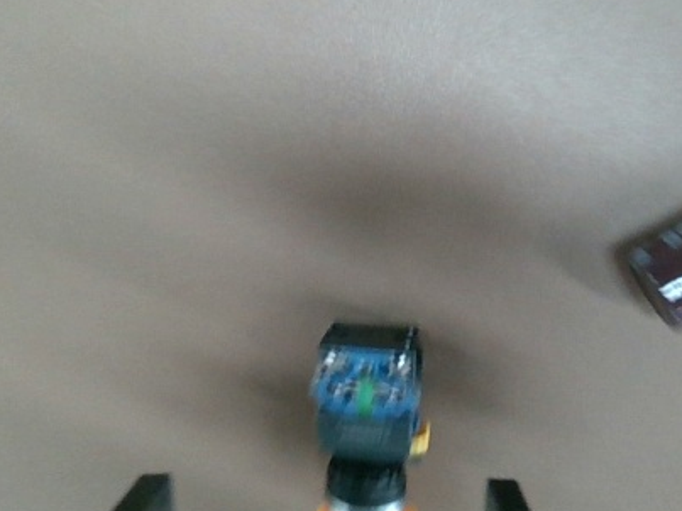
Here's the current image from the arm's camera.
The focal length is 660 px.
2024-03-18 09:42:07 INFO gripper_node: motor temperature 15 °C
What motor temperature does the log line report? 15 °C
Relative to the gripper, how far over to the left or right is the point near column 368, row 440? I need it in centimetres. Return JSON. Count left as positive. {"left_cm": -0.8}
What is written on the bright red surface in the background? The surface is beige-grey, with no visible writing.
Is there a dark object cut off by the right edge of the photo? Yes, a dark object is partly visible at the right edge.
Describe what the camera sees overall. The view is a blurry look at a plain beige-grey surface with soft shadows on it. A device with a blue circuit-board-like face sits at the bottom centre, with two dark tips at the bottom on either side of it. A dark reddish-brown object with a pale patch is partly in view on the right.
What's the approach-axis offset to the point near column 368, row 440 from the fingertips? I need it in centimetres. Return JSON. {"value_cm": 5.3}
